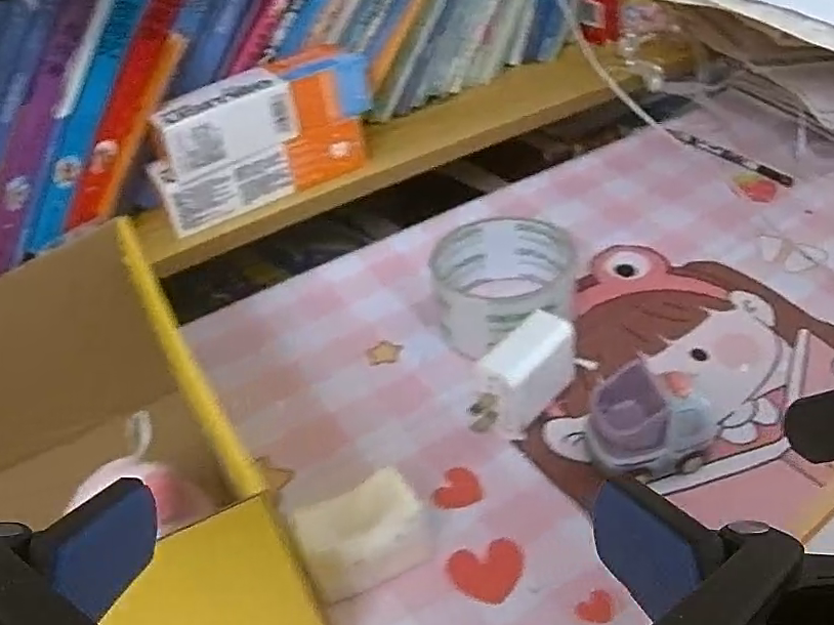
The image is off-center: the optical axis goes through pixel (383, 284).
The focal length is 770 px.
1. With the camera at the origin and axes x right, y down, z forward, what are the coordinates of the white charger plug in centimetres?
(6.8, 3.6, 34.7)
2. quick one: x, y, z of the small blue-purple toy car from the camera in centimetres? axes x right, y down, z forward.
(11.3, 5.6, 31.3)
